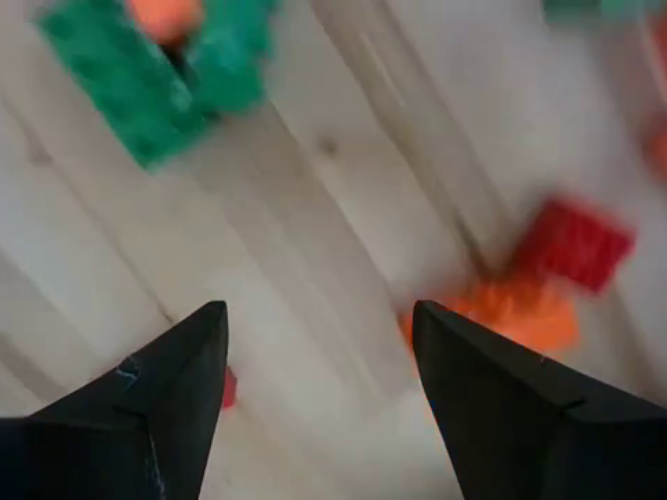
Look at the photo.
Q1. Cutting the print down the middle and keeping only the right piece, would you still have most of the orange block near (514, 304)?
1) yes 2) no
A1. 1

Q2. If this photo were placed immediately to the right of another photo, would the red block near (575, 245) be closer to the join than to this photo's outer edge?
1) yes 2) no
A2. 2

